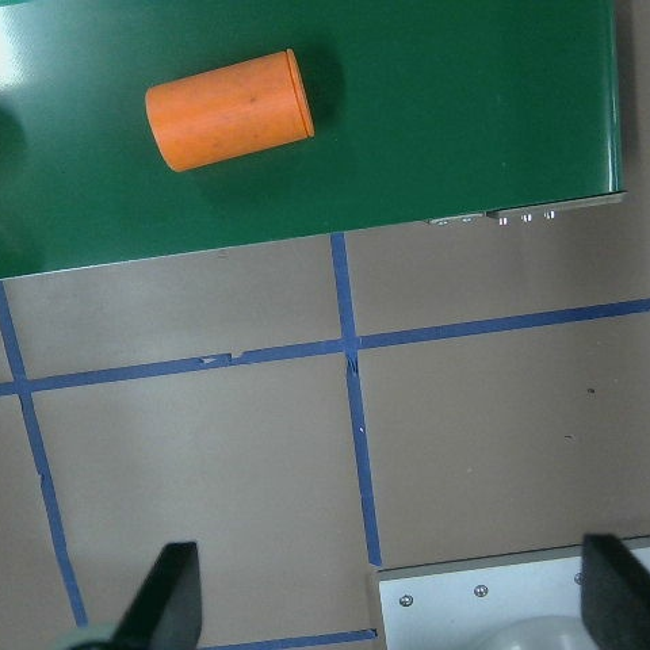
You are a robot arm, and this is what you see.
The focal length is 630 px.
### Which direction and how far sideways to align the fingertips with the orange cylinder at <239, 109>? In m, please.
0.066 meters left

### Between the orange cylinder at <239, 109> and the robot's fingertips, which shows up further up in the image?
the orange cylinder at <239, 109>

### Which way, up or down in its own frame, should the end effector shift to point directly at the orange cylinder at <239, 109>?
up

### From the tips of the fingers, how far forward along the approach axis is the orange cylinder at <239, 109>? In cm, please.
18.9 centimeters

